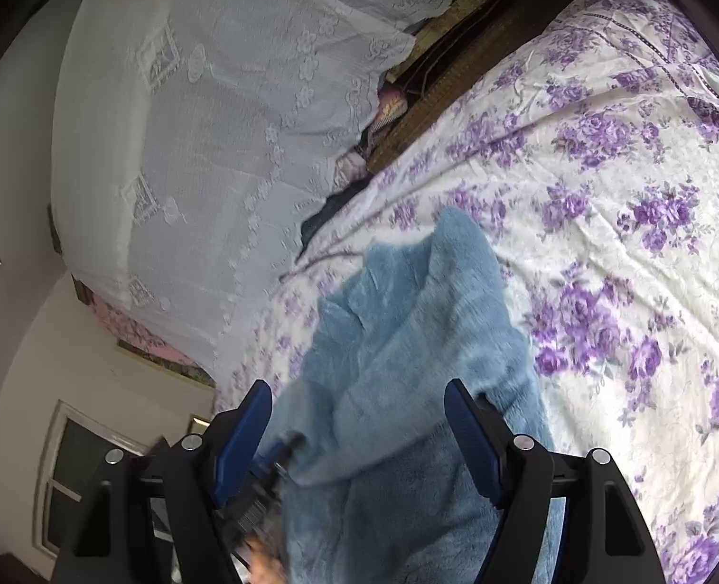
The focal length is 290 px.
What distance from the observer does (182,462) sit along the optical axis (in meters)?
0.059

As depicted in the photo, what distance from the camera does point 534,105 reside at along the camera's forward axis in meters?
0.188

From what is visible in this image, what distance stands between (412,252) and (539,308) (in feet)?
0.532

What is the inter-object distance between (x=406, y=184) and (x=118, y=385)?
208.9cm

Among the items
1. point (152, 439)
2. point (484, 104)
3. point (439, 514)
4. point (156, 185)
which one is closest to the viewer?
point (439, 514)

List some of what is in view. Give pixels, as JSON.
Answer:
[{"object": "window", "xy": [87, 468]}, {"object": "white lace cover", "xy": [205, 142]}, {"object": "flowered sheet", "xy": [618, 222]}]

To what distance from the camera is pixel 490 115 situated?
24.0 centimetres

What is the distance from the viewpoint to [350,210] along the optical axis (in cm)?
49.8

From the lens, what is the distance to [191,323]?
3.480 feet

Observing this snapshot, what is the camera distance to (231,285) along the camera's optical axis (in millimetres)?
941

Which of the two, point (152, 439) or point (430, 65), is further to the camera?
point (152, 439)

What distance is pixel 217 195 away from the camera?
70.7 centimetres

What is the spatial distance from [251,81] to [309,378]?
0.593 meters

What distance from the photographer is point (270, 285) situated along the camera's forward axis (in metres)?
0.949

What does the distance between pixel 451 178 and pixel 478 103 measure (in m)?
0.104

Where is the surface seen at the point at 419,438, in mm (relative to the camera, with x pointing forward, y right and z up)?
(177, 41, -98)

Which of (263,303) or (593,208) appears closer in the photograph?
(593,208)

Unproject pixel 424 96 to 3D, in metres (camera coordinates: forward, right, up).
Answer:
(0.475, 0.126, 0.390)
